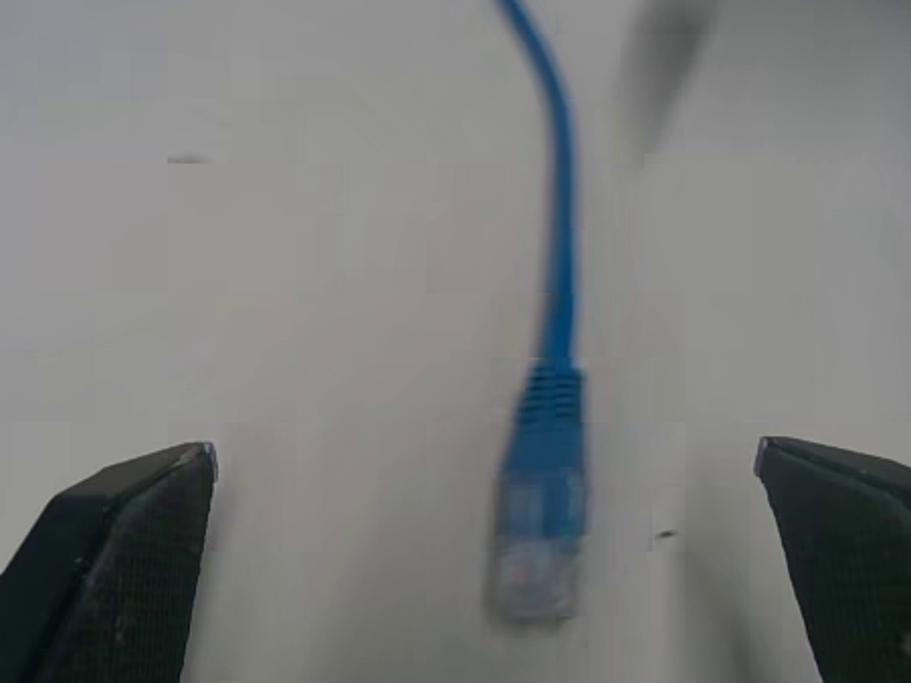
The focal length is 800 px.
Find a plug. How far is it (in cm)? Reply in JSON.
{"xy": [540, 516], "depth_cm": 12.2}
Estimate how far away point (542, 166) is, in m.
0.165
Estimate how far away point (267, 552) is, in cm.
12.1
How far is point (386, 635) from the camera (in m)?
0.116
